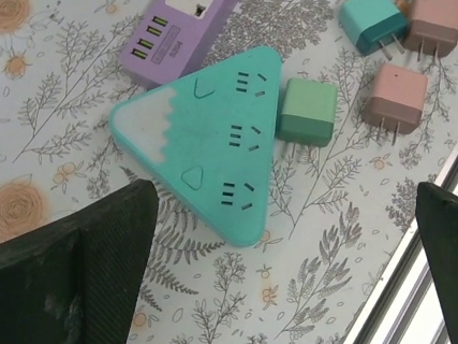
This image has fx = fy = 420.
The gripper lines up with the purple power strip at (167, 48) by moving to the left.
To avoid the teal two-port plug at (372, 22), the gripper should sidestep left.
